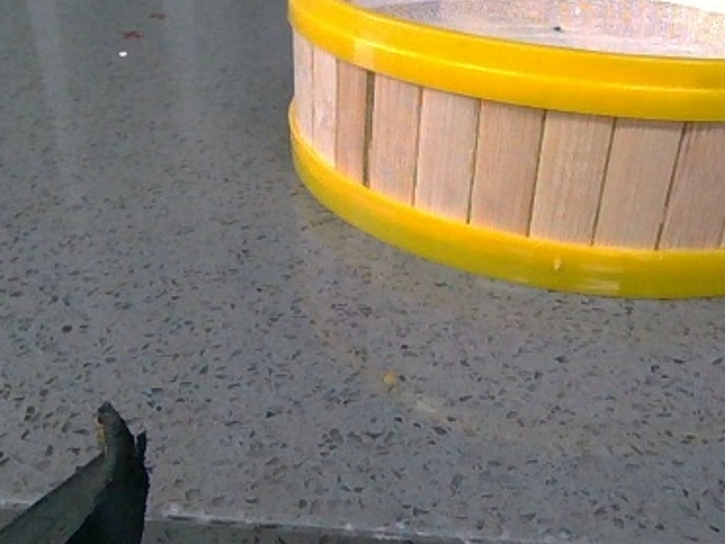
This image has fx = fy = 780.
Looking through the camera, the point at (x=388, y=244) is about 244 millimetres away.
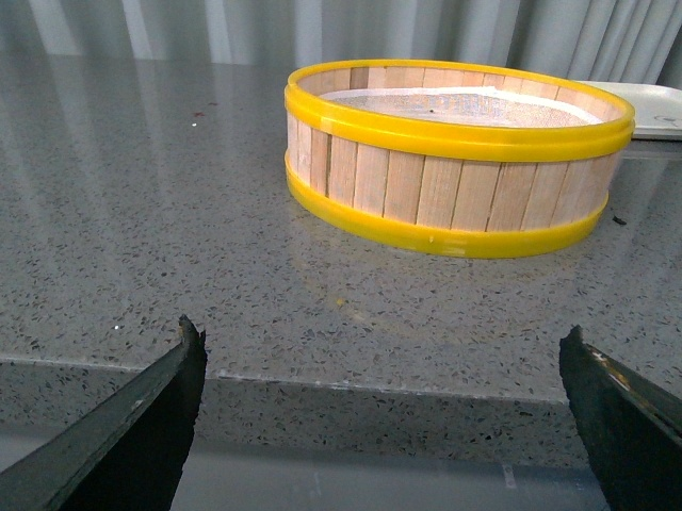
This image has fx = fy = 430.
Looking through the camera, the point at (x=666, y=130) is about 438 millimetres away.
